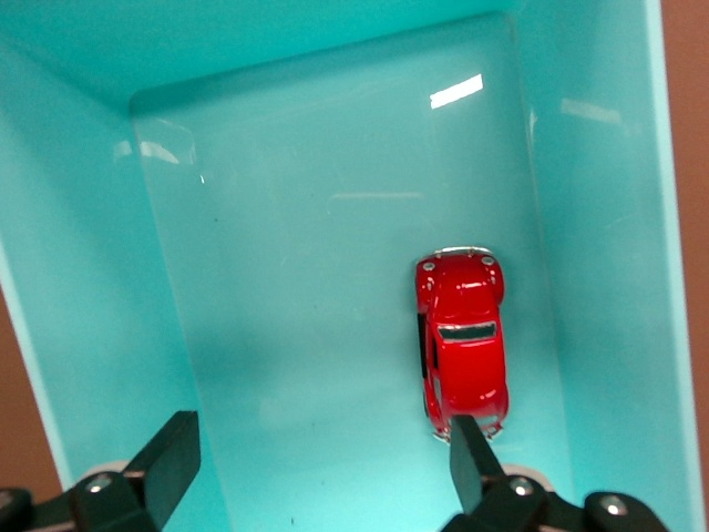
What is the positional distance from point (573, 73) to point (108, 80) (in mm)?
232

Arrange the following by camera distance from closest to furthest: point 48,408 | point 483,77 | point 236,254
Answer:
1. point 48,408
2. point 483,77
3. point 236,254

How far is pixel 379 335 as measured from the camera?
26.0cm

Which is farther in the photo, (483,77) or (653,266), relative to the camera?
(483,77)

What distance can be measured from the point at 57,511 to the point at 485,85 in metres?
0.252

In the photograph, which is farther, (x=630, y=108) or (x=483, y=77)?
(x=483, y=77)

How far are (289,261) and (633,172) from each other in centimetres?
17.6

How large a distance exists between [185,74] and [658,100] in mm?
225

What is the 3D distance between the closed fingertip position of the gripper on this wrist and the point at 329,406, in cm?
10.8

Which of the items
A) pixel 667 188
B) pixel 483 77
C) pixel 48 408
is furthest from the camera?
pixel 483 77

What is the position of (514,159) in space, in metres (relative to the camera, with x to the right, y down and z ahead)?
(0.088, -0.061, 0.240)

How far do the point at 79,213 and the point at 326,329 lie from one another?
14.3 cm

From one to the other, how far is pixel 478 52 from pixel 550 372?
18.9cm

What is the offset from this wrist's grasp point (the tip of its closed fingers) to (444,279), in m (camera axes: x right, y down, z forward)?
(0.058, -0.053, 0.066)

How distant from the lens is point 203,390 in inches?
10.67

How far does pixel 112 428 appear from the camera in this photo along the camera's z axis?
0.201m

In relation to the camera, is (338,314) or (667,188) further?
(338,314)

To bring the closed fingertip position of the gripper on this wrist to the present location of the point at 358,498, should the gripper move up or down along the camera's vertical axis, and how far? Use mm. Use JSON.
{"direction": "down", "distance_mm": 89}

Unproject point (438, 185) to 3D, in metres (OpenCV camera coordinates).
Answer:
(0.046, -0.047, 0.245)

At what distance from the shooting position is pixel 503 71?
0.768ft

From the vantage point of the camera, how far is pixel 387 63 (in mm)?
237

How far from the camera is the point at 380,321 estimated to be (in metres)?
0.258

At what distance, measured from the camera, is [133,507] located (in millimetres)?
95

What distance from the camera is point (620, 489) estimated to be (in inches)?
8.33

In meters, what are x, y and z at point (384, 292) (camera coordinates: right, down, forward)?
(0.016, 0.014, 0.255)

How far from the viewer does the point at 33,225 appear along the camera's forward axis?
7.05 inches

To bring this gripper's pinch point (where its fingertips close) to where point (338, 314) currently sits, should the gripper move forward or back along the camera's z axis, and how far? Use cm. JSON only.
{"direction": "forward", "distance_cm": 9.5}
